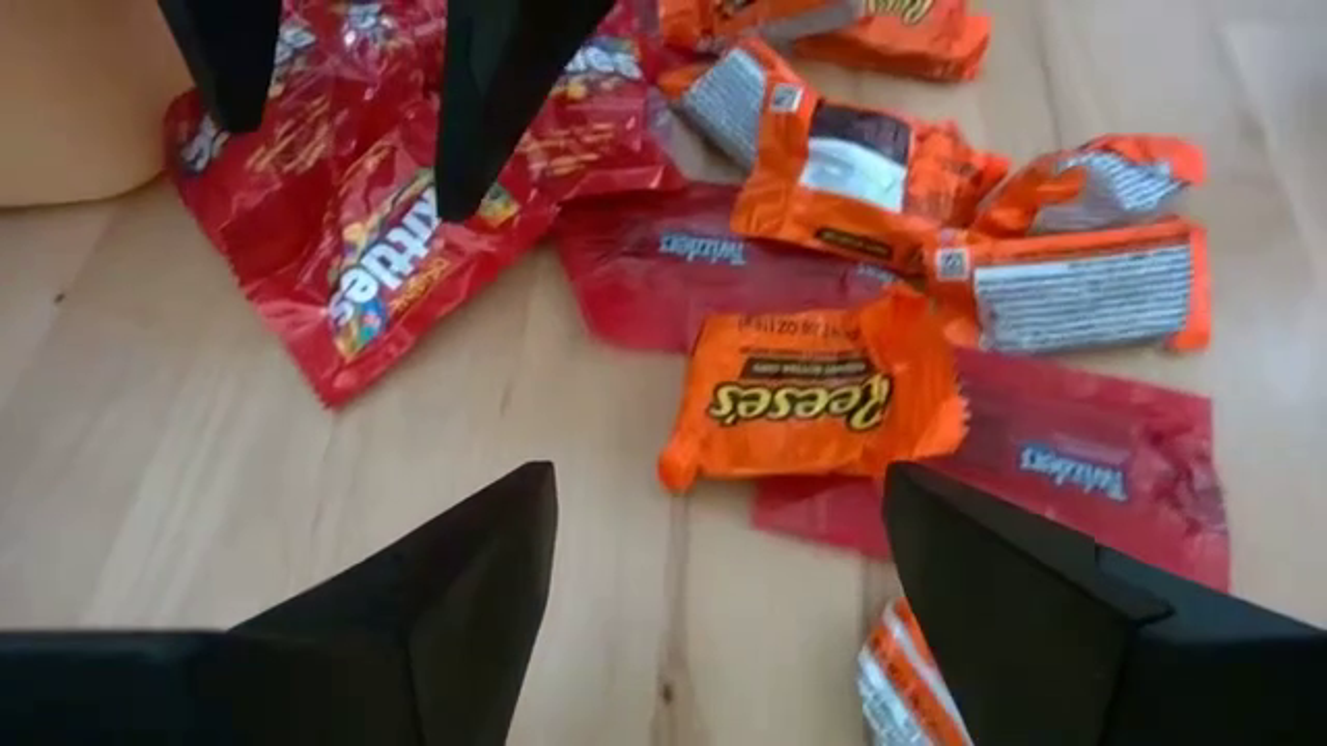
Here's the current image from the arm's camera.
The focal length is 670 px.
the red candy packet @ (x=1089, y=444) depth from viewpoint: 16.8 cm.
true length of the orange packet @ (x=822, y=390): 6.4 cm.
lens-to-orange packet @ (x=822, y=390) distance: 16.7 cm.
